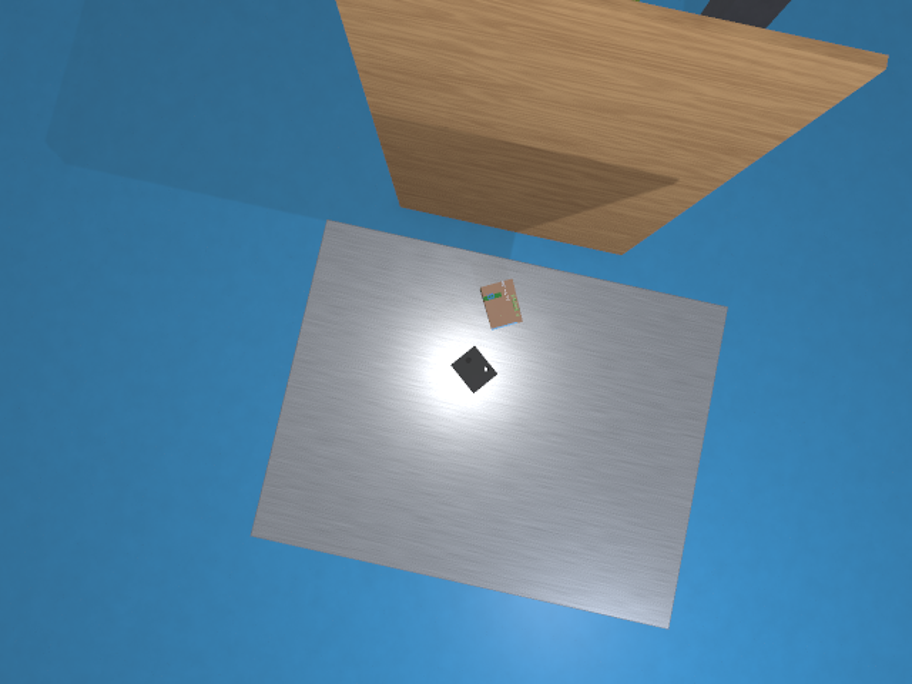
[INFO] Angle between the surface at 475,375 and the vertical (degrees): 90
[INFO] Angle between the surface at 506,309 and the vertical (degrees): 73
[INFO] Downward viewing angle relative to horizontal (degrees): 86
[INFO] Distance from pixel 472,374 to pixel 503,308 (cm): 13.8
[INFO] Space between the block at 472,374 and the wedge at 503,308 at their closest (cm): 4.5
